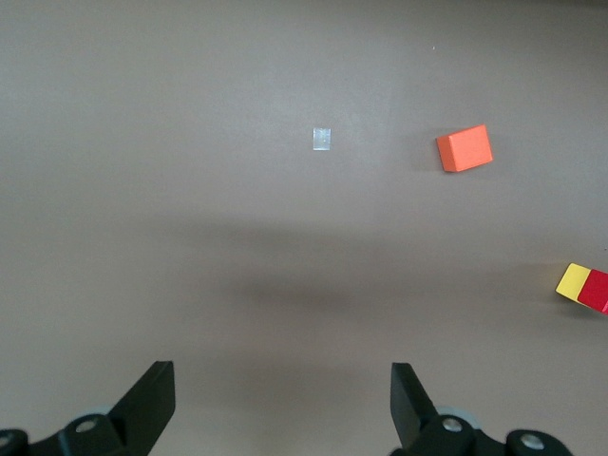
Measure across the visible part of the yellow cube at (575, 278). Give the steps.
Real span ≈ 5.0 cm
Edges: (567, 298), (581, 266)
Span in the image = √((581 - 567)² + (298 - 266)²) = 35 px
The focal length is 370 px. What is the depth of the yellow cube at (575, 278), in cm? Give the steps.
Distance = focal length × real span / span in the image = 370 × 5.0 / 35 = 52.9 cm
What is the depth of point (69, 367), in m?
0.585
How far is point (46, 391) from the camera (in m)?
0.592
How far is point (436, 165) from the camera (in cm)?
52.9
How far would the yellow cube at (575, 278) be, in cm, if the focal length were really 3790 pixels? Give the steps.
Distance = focal length × real span / span in the image = 3790 × 5.0 / 35 = 541.4 cm
